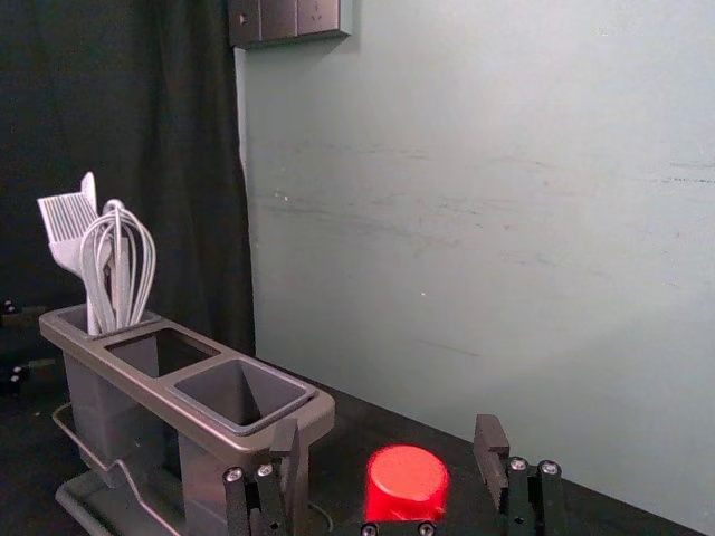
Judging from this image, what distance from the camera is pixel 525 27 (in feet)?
1.998

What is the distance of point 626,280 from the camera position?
1.991 feet

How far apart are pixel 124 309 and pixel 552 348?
60.5 centimetres

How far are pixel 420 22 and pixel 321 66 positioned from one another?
0.203 m

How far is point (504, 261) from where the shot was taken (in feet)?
2.274

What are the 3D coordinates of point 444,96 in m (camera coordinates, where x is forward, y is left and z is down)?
(0.692, -0.138, -0.273)

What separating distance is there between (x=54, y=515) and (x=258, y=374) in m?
0.240

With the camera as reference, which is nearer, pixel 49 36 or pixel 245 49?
pixel 49 36

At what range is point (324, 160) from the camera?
0.843 meters

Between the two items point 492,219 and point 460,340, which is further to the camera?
point 460,340

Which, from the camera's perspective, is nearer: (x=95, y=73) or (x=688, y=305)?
(x=688, y=305)

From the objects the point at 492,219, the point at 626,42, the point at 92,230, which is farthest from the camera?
the point at 492,219

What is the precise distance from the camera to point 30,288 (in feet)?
2.547

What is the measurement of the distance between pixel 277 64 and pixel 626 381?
2.676ft

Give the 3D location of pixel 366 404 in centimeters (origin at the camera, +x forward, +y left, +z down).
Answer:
(51.6, -1.2, 15.9)

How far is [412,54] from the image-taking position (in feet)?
2.310

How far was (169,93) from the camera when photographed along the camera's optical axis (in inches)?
33.29

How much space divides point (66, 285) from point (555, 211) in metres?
0.860

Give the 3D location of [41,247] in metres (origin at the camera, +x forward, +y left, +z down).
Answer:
(0.772, 0.558, -0.039)

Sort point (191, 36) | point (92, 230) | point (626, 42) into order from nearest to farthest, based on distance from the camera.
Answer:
point (92, 230) → point (626, 42) → point (191, 36)

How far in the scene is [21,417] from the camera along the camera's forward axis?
0.455 m

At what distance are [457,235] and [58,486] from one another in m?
0.601

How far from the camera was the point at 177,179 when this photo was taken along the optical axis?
88.8 cm
